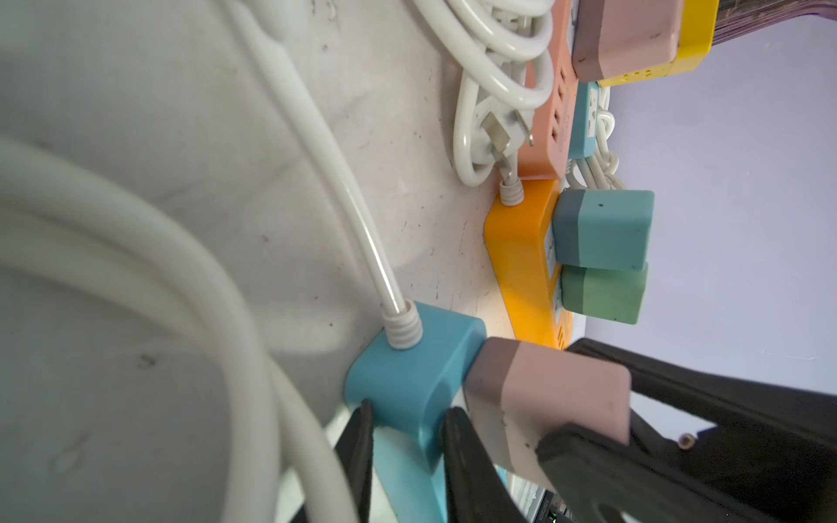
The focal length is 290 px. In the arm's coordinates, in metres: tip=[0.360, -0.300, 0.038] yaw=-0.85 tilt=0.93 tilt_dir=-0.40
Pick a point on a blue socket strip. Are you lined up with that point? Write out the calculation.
Blue socket strip: at (416, 375)
Where the gripper would land if lowered straight down: (412, 423)
Gap right in the picture ≈ -0.001 m
Gap up in the picture ≈ 0.016 m
Picture right, in the arm's axes = (cos(yaw), sin(yaw)) = (cos(-0.85), sin(-0.85)) = (0.660, -0.751)
Picture up, in the arm's axes = (-sin(yaw), cos(yaw)) = (0.751, 0.660)
Move = gap right · picture right + gap up · picture up = -0.001 · (0.660, -0.751) + 0.016 · (0.751, 0.660) = (0.011, 0.011) m
Target = tip + move = (0.360, -0.300) + (0.011, 0.011) = (0.371, -0.289) m
Length of the move = √(0.011² + 0.011²) = 0.016 m
Lined up (within 0.02 m)? 0.016 < 0.02, so yes
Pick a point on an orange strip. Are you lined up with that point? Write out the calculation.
Orange strip: at (521, 253)
Where the gripper would land if lowered straight down: (412, 423)
Gap right in the picture ≈ 0.104 m
Gap up in the picture ≈ 0.043 m
Picture right, in the arm's axes = (cos(yaw), sin(yaw)) = (cos(-0.85), sin(-0.85)) = (0.660, -0.751)
Picture up, in the arm's axes = (-sin(yaw), cos(yaw)) = (0.751, 0.660)
Move = gap right · picture right + gap up · picture up = 0.104 · (0.660, -0.751) + 0.043 · (0.751, 0.660) = (0.101, -0.050) m
Target = tip + move = (0.360, -0.300) + (0.101, -0.050) = (0.461, -0.350) m
Length of the move = √(0.101² + (-0.050)²) = 0.113 m
Lined up (within 0.02 m)? 0.113 ≥ 0.02, so no
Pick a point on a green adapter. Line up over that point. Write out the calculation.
Green adapter: at (604, 293)
Where the gripper would land if lowered straight down: (412, 423)
Gap right in the picture ≈ 0.159 m
Gap up in the picture ≈ 0.016 m
Picture right, in the arm's axes = (cos(yaw), sin(yaw)) = (cos(-0.85), sin(-0.85)) = (0.660, -0.751)
Picture up, in the arm's axes = (-sin(yaw), cos(yaw)) = (0.751, 0.660)
Move = gap right · picture right + gap up · picture up = 0.159 · (0.660, -0.751) + 0.016 · (0.751, 0.660) = (0.117, -0.109) m
Target = tip + move = (0.360, -0.300) + (0.117, -0.109) = (0.477, -0.409) m
Length of the move = √(0.117² + (-0.109)²) = 0.160 m
Lined up already (within 0.02 m)? 0.160 ≥ 0.02, so no
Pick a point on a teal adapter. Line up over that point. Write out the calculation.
Teal adapter: at (603, 229)
Where the gripper would land if lowered straight down: (412, 423)
Gap right in the picture ≈ 0.122 m
Gap up in the picture ≈ 0.057 m
Picture right, in the arm's axes = (cos(yaw), sin(yaw)) = (cos(-0.85), sin(-0.85)) = (0.660, -0.751)
Picture up, in the arm's axes = (-sin(yaw), cos(yaw)) = (0.751, 0.660)
Move = gap right · picture right + gap up · picture up = 0.122 · (0.660, -0.751) + 0.057 · (0.751, 0.660) = (0.123, -0.054) m
Target = tip + move = (0.360, -0.300) + (0.123, -0.054) = (0.483, -0.354) m
Length of the move = √(0.123² + (-0.054)²) = 0.134 m
Lined up already (within 0.02 m)? 0.134 ≥ 0.02, so no
